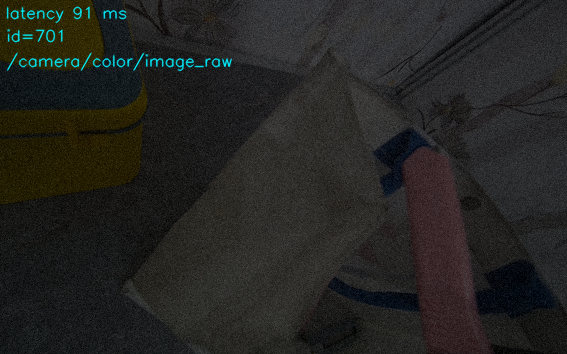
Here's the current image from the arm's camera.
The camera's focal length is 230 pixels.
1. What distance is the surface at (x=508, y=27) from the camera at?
53.4 centimeters.
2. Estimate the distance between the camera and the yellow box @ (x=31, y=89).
11.2 centimeters.
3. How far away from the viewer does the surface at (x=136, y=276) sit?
20.4 centimeters.
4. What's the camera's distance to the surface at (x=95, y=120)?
13.2 centimeters.
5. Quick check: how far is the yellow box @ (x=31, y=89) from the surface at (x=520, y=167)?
80.7 centimeters.
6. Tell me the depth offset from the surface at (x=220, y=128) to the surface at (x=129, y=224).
-8.6 centimeters.
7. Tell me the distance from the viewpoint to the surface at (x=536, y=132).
52.5 centimeters.
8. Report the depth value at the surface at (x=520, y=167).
55.1 centimeters.
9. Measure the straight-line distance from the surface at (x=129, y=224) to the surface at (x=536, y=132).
78.5 centimeters.
